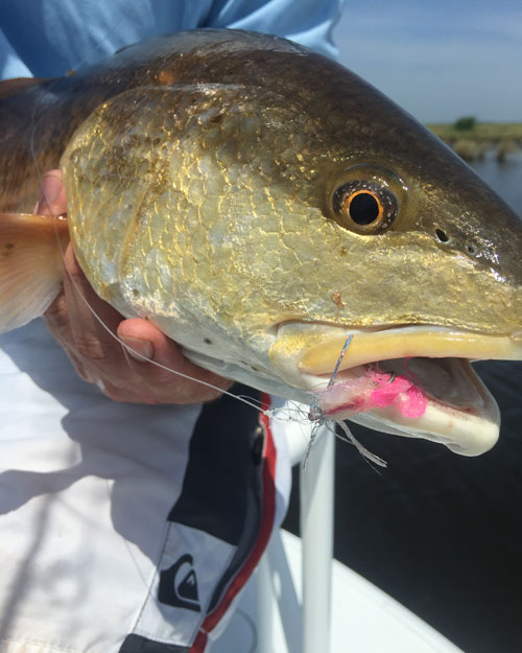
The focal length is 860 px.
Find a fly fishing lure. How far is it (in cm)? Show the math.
Position in the image: (364, 400)
Edge pixels: (308, 416), (420, 385)
Apparent size = √((420 − 308)² + (416 − 385)²) = 116 px
Real size ≈ 5.0 cm
Distance from the camera = focal length × real size / apparent size = 860 × 5.0 / 116 = 37.1 cm
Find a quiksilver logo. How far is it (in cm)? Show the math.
Position in the image: (180, 585)
Edge pixels: (179, 558), (181, 607)
Apparent size = √((181 − 179)² + (607 − 558)²) = 49 px
Real size ≈ 3.0 cm
Distance from the camera = focal length × real size / apparent size = 860 × 3.0 / 49 = 52.7 cm
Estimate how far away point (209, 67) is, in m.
0.44
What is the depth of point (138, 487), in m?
0.54
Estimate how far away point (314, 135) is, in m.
0.40
